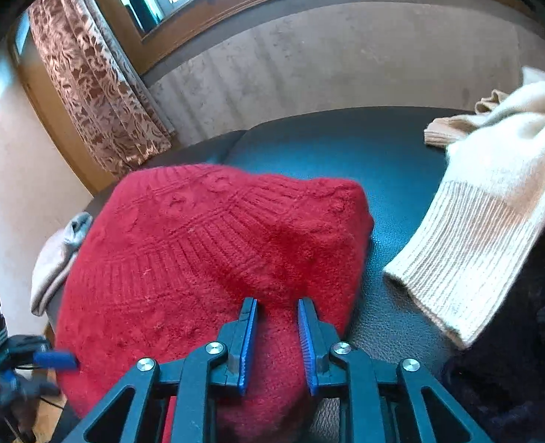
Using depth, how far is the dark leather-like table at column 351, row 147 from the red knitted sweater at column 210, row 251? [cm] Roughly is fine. 20 cm
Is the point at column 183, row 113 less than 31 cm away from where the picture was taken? no
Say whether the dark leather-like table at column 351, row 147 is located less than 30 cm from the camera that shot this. yes
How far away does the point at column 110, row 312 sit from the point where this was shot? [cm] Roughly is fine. 12 cm
